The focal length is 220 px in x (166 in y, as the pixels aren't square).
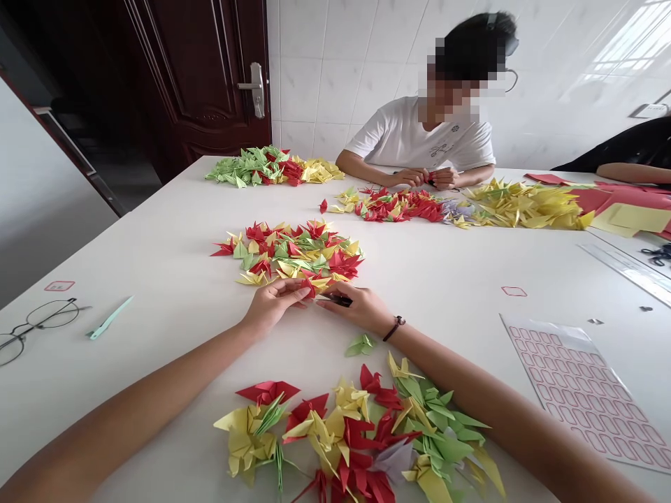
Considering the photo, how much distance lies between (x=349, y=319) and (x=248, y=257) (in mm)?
230

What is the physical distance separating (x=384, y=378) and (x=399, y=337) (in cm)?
6.8

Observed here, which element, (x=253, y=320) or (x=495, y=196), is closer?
(x=253, y=320)

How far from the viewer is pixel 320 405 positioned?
0.26m

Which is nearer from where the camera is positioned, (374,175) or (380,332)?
(380,332)

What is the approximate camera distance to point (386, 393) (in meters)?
0.27

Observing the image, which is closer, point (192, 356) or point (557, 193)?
point (192, 356)

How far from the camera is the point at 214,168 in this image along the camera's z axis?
76.7 centimetres

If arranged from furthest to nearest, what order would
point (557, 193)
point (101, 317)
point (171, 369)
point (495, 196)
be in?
point (495, 196), point (557, 193), point (101, 317), point (171, 369)

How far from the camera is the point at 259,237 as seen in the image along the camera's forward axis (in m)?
0.47

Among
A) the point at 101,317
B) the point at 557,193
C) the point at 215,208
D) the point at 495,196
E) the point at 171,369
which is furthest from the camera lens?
the point at 495,196

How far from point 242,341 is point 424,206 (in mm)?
645

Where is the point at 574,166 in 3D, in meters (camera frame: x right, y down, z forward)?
(1.378, -0.664, 1.544)

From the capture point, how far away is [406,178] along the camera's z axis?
0.76 meters

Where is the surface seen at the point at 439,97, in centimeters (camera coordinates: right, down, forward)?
(31.7, -64.1, 75.8)

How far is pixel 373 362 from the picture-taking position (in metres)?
0.31

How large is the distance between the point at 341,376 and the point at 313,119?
2.03m

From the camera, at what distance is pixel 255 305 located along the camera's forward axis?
0.970 ft

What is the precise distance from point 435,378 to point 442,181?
71.5 cm

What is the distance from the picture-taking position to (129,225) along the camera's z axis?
0.45 metres

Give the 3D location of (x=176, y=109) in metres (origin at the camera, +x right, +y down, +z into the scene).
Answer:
(-1.040, -1.242, 1.308)

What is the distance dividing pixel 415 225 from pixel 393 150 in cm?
55.5

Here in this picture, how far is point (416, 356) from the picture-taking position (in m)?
0.30
